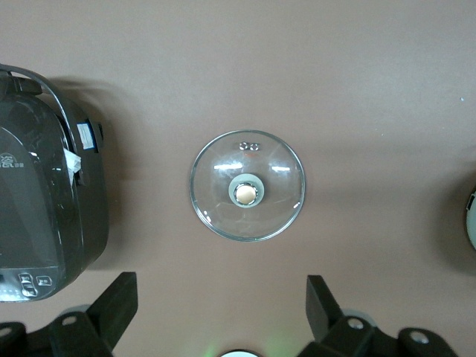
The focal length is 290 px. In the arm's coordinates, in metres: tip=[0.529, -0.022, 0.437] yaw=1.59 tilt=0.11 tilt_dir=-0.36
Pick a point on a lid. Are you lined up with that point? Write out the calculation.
Lid: pixel (248, 181)
Going straight down, the gripper lands at: (243, 171)
Offset right in the image ≈ 0.011 m
Offset up in the image ≈ -0.014 m
Image right, in the arm's axes = (cos(yaw), sin(yaw)) = (cos(1.59), sin(1.59)) = (-0.019, 1.000)
Image up, in the arm's axes = (-sin(yaw), cos(yaw)) = (-1.000, -0.019)
Move = offset right × image right + offset up × image up = 0.011 × (-0.019, 1.000) + (-0.014) × (-1.000, -0.019) = (0.014, 0.011) m
New position = tip + move = (0.529, -0.022) + (0.014, 0.011) = (0.543, -0.011) m
Length of the move = √(0.014² + 0.011²) = 0.018 m
Lined up (within 0.02 m)? 0.018 < 0.02, so yes
